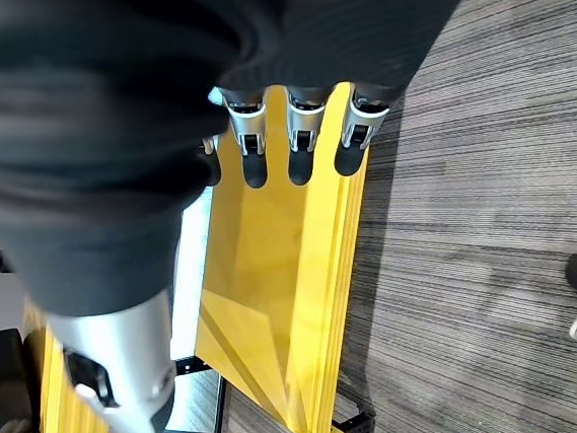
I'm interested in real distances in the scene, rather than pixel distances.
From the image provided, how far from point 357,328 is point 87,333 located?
0.674 m

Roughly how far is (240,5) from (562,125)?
598 millimetres

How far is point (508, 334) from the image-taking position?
495 mm

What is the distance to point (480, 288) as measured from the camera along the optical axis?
1.739ft

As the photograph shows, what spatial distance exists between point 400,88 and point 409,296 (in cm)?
57.4

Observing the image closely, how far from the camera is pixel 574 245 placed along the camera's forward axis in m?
0.459

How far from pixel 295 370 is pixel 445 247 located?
338 millimetres

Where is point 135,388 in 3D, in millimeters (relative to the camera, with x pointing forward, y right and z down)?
(78, -39, 43)

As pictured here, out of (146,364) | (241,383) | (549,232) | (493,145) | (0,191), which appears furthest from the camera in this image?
(241,383)

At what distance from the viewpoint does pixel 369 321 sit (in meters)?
0.658

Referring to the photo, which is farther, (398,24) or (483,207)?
(483,207)

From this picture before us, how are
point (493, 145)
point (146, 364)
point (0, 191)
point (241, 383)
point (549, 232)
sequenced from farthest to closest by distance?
1. point (241, 383)
2. point (493, 145)
3. point (549, 232)
4. point (146, 364)
5. point (0, 191)

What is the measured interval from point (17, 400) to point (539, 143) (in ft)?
2.534

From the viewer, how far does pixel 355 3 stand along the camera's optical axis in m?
0.060

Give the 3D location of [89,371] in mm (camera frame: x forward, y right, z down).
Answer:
(72, -47, 36)

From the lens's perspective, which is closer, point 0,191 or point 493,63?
point 0,191

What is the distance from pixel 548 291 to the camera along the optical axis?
18.54 inches

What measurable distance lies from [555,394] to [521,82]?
18.40 inches

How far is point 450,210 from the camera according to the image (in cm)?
57.4

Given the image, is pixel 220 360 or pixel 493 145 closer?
pixel 493 145

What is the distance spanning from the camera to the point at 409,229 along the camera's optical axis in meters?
0.621

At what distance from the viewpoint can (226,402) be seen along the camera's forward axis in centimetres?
100.3

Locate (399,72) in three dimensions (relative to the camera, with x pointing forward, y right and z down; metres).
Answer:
(0.083, 0.028, -0.036)
